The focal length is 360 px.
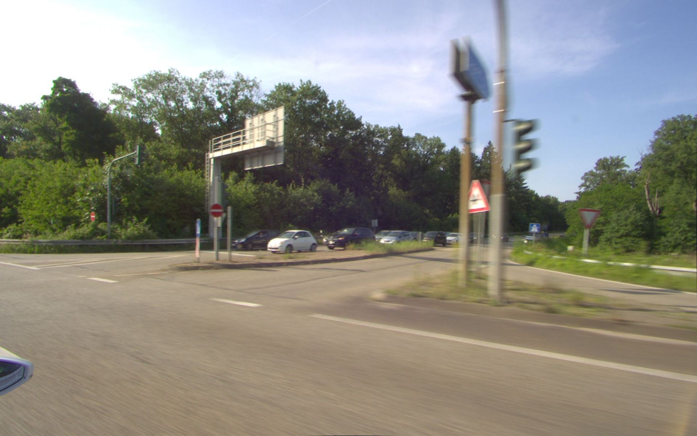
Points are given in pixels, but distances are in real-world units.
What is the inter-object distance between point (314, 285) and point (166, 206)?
2142 centimetres

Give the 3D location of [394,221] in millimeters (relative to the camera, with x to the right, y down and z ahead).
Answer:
(7609, -437, 59071)

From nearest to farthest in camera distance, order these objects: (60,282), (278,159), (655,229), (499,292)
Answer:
1. (499,292)
2. (60,282)
3. (278,159)
4. (655,229)

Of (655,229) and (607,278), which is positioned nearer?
(607,278)

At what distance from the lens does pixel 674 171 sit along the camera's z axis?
67.7 metres

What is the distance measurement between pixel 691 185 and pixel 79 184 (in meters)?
92.8

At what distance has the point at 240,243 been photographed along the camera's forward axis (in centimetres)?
2535

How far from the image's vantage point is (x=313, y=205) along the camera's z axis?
4230 cm

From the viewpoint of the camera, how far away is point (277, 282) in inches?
427

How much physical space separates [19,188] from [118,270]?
33469 mm

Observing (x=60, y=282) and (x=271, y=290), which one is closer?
(x=271, y=290)

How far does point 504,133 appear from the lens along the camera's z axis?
7.12 meters

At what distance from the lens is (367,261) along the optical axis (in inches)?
767

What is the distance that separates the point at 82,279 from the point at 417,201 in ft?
210

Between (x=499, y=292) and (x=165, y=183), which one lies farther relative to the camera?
(x=165, y=183)

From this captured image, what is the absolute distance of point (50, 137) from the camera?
152 ft

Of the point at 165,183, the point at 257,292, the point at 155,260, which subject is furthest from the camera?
the point at 165,183

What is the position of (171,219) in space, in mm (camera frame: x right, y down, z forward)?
(-13473, -379, 27066)

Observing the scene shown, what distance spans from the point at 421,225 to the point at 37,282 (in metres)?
55.1

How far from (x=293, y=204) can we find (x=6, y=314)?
34.7 meters

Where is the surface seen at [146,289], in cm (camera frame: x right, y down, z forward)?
(-510, 157, 898)

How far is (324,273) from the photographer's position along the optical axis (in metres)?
13.5

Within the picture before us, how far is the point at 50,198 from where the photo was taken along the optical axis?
93.5 feet
